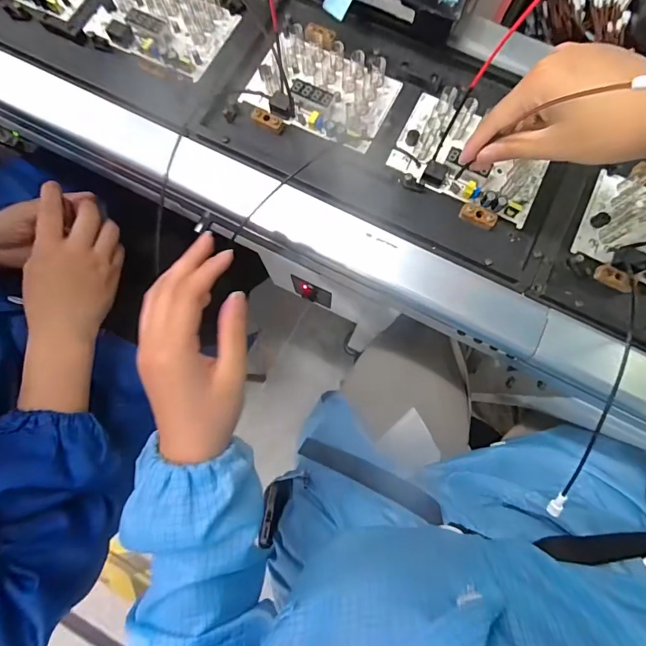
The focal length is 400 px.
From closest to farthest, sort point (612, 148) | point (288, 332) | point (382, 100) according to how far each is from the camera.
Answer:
1. point (612, 148)
2. point (382, 100)
3. point (288, 332)

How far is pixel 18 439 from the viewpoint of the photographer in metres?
0.360

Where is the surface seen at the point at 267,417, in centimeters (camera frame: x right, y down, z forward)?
(-14.7, 24.4, 109.5)

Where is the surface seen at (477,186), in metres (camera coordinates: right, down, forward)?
(0.139, -0.125, 0.348)

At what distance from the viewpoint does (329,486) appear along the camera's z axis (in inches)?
19.21

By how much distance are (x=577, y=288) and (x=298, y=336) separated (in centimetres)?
83.9

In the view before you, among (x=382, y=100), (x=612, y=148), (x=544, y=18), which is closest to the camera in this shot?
(x=612, y=148)

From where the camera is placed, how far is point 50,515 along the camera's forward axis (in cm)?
37.3

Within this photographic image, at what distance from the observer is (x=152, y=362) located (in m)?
0.260

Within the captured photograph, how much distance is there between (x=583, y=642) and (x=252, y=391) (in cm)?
92.5

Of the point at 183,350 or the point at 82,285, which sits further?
the point at 82,285

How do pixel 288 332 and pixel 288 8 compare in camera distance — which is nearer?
pixel 288 8

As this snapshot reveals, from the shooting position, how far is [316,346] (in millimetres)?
1132

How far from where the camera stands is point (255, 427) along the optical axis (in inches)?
42.44

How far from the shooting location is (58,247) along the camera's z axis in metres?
0.390

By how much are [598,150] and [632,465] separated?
46.4cm

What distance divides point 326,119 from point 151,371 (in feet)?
0.887

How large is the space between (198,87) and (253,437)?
0.873 meters

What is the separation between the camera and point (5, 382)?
1.345ft

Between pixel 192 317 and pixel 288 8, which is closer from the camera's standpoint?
pixel 192 317

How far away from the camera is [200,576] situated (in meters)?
0.286

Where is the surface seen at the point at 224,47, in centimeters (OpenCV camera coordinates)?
(-10.2, -28.5, 38.8)

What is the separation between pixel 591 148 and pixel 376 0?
247 millimetres
